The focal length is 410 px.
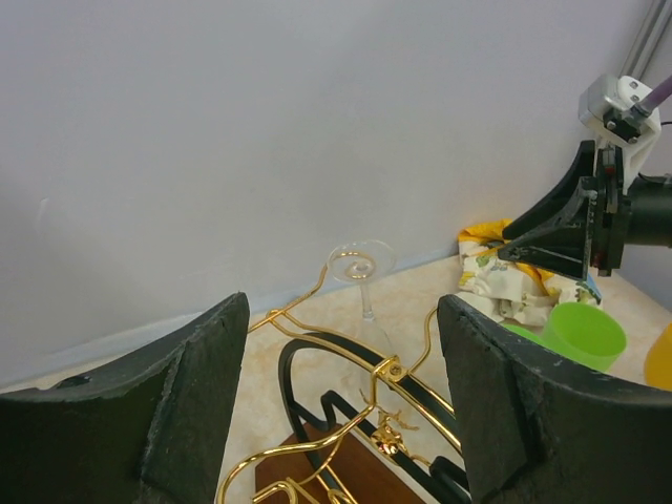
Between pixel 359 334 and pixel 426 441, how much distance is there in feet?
0.63

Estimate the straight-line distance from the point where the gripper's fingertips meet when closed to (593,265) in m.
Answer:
0.30

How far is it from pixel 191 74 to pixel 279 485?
48.2 centimetres

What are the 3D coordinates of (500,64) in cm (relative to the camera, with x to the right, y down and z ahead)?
(24.5, -29.0, 62.8)

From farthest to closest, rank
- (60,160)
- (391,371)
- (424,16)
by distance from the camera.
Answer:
(424,16), (60,160), (391,371)

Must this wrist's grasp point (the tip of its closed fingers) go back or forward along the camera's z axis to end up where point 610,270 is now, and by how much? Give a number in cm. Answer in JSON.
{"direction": "forward", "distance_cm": 19.6}

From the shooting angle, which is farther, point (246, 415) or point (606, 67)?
point (606, 67)

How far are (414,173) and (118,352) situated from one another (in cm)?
55.5

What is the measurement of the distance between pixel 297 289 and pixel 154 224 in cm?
27.4

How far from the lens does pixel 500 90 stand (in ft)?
2.16

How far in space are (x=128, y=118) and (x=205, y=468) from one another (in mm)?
465

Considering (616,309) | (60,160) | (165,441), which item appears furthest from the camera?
(616,309)

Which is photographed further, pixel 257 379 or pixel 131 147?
pixel 257 379

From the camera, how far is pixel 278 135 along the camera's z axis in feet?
1.82

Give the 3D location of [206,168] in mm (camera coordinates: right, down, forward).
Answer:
(-178, -111, 540)

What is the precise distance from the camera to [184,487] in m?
0.09

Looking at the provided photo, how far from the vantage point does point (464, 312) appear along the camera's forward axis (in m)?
0.12

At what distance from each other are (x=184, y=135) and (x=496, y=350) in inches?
19.55

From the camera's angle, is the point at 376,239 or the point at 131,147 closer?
the point at 131,147

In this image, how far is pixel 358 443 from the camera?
51.8cm

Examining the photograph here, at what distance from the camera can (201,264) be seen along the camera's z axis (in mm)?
629

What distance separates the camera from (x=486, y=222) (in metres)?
0.85

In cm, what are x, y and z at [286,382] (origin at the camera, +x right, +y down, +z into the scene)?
(-5.5, 13.0, 40.8)

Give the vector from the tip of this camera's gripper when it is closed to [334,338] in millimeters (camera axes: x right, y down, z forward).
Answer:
(-6, 46, 160)

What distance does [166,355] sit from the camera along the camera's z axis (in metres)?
0.09

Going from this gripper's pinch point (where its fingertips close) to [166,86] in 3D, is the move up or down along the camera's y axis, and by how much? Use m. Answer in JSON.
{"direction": "up", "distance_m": 0.207}

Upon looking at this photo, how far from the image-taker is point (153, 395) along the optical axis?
77 millimetres
